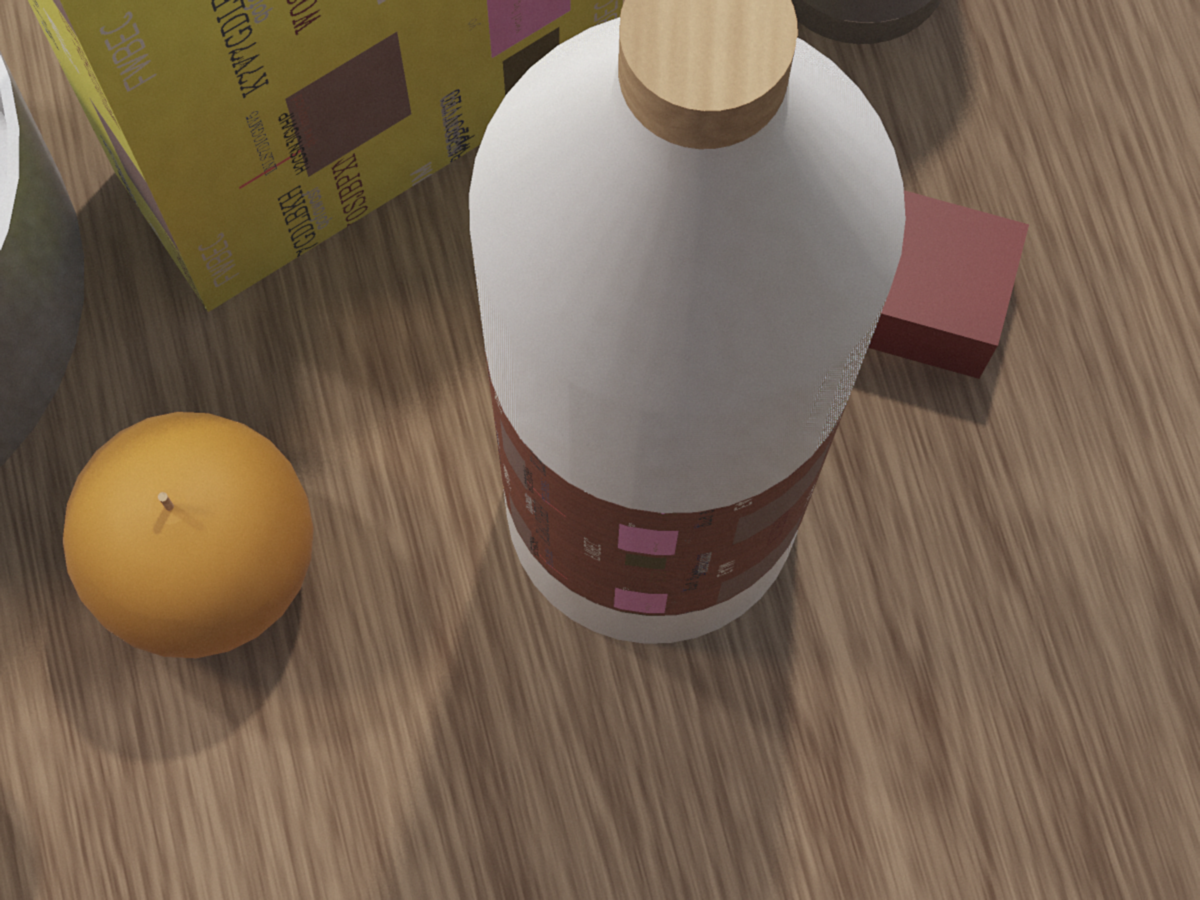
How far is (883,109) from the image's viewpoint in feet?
2.341

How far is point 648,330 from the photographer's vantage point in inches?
16.81

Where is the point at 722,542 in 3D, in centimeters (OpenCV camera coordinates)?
(3.0, 2.3, 55.2)

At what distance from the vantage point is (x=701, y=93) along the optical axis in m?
0.375

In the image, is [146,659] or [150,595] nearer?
[150,595]

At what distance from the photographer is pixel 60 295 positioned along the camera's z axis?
0.664 m

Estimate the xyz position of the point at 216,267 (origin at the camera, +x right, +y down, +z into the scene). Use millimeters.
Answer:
(-114, -54, 667)

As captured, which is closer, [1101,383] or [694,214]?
[694,214]

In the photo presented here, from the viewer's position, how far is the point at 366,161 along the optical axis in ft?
2.188

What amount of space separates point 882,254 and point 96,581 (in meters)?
0.269

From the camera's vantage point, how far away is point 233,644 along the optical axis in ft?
2.072

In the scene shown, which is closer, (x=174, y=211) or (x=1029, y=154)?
(x=174, y=211)

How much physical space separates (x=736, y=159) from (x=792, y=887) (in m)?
0.308

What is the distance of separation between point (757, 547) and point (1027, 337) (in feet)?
0.516

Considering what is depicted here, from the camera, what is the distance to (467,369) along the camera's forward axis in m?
0.689

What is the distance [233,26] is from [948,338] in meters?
0.234

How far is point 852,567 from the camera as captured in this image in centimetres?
67.2

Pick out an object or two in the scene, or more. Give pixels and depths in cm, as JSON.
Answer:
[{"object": "bottle", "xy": [676, 304], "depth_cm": 42.1}]
